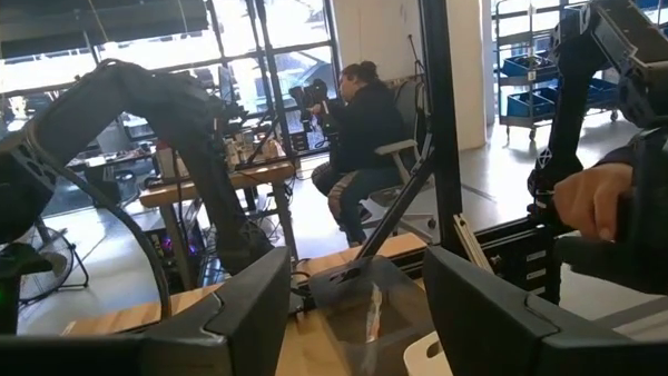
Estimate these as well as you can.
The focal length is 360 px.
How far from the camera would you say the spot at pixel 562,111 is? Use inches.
Close to 25.1 inches.
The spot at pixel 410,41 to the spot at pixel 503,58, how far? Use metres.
1.173 metres
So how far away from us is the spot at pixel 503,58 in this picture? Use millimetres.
4394 millimetres.
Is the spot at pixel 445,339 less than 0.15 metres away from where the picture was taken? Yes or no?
yes
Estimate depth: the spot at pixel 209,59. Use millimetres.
Its depth is about 3893 millimetres.
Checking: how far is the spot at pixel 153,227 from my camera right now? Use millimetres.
Roughly 2369 millimetres from the viewpoint.
